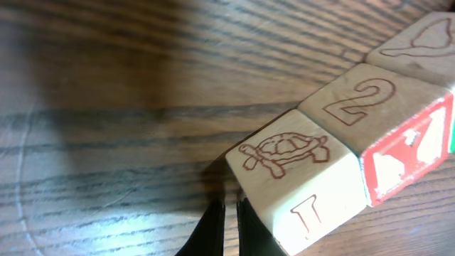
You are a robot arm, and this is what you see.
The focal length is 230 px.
**Question:** Tell me if the turtle drawing at (286, 148) is further right than the fingers. (Y/N)
**Answer:** Y

**Question:** Tell me the gap between the fingertips and the bird block at (416, 54). In cm, please.
**Answer:** 8.7 cm

**Question:** Give the sideways, vertical and forward/back distances from the fingertips to the turtle block at (296, 167). In cm, please.
**Answer:** 2.1 cm to the right, 3.1 cm up, 1.3 cm back

